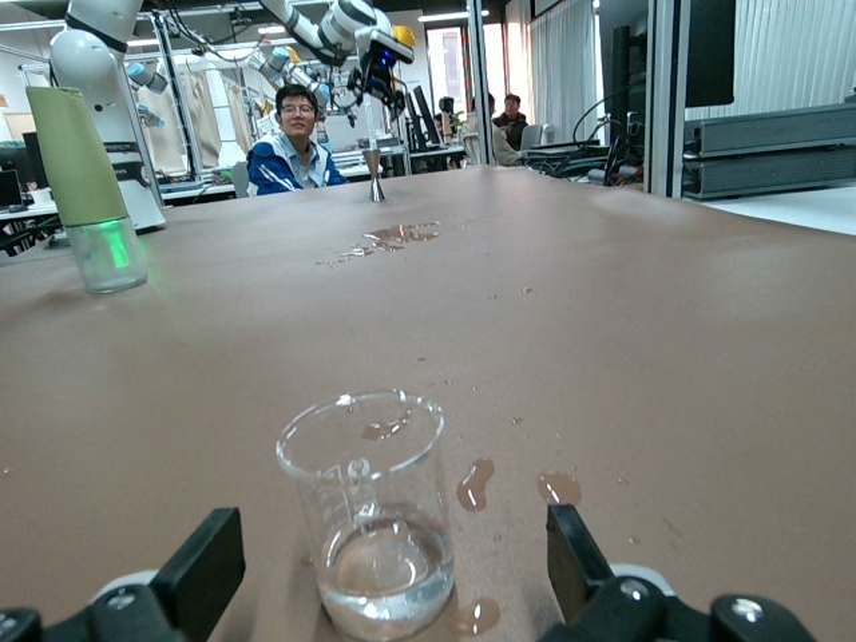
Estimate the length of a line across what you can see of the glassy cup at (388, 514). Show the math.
Actual size ≈ 5.5 cm
Endpoints: (305, 520), (446, 511)
Apparent size = √((446 - 305)² + (520 - 511)²) = 141 px
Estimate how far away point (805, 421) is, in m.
0.235
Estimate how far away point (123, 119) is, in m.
1.074
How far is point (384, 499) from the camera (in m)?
0.198
